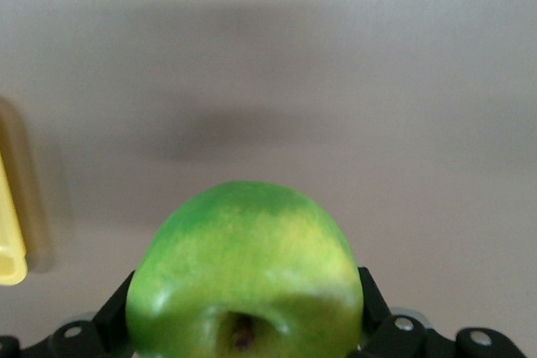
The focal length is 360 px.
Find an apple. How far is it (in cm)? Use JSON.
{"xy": [246, 280], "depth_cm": 10.3}
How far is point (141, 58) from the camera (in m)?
0.378
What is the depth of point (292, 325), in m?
0.107
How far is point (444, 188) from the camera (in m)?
0.399
